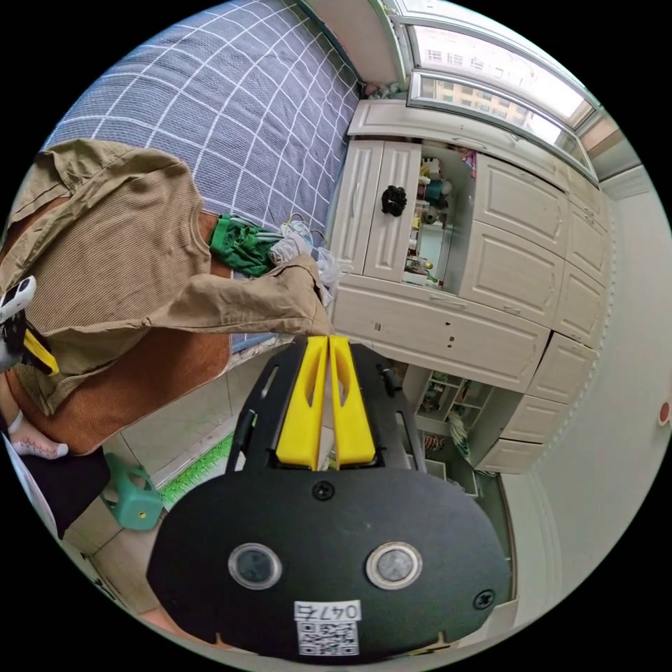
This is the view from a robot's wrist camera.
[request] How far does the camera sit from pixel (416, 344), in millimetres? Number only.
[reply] 1396
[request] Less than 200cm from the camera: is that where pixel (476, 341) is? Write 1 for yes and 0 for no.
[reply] 1
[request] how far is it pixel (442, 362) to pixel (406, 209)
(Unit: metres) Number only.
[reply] 1.155
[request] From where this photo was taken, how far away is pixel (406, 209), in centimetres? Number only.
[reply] 114.1
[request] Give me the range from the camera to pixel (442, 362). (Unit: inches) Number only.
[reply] 55.0
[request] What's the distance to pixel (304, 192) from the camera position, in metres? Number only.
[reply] 1.035
